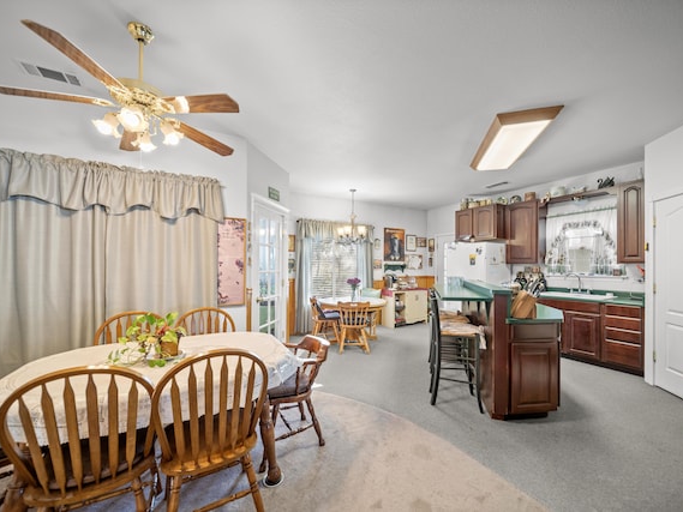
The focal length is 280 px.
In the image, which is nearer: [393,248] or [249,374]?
[249,374]

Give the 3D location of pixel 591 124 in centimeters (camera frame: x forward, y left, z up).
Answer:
(264, -228, 121)

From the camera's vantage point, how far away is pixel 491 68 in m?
1.85

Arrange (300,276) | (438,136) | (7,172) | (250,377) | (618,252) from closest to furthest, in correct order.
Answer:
(250,377) < (7,172) < (438,136) < (618,252) < (300,276)

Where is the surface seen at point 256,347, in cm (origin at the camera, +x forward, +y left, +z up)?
(187, 57, -61)

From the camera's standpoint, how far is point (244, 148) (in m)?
2.90

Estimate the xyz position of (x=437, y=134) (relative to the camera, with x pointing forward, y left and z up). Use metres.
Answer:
(2.83, -0.95, 1.21)

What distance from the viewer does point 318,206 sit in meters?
5.46

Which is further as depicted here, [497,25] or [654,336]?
[654,336]

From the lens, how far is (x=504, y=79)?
6.44ft

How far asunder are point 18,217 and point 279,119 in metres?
2.08

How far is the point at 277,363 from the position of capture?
5.37 ft

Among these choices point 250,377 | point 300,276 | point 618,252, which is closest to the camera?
point 250,377

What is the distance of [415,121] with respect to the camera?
2571mm

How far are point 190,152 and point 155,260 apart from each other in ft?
3.47

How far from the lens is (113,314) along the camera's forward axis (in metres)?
2.27

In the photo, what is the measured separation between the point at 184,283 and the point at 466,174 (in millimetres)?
3859

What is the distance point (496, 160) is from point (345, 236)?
2825 millimetres

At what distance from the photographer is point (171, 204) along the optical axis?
8.08 ft

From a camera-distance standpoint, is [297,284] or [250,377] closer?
[250,377]

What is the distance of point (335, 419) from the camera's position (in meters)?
2.35

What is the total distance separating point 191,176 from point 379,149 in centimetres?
199

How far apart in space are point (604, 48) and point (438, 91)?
0.92 m
